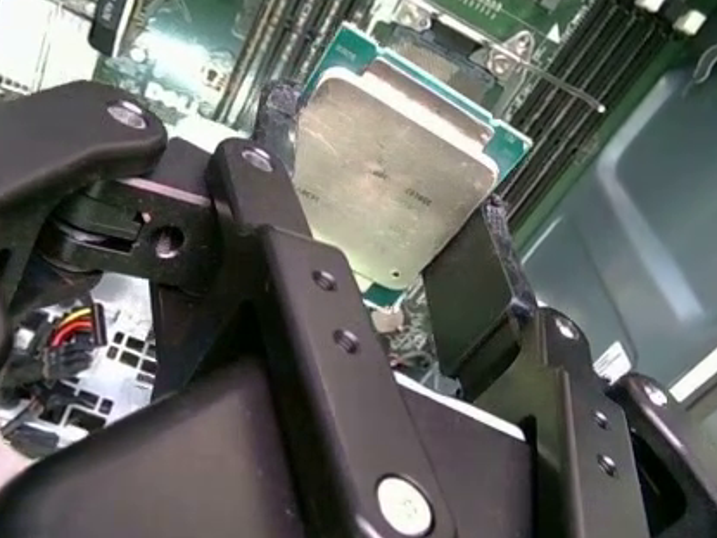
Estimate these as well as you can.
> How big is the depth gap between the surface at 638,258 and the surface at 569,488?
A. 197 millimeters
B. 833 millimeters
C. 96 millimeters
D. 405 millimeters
A
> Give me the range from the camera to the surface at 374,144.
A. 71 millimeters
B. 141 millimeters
B
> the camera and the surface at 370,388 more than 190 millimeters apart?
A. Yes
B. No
B
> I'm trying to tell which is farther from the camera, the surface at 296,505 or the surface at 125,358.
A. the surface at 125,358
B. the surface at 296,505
A
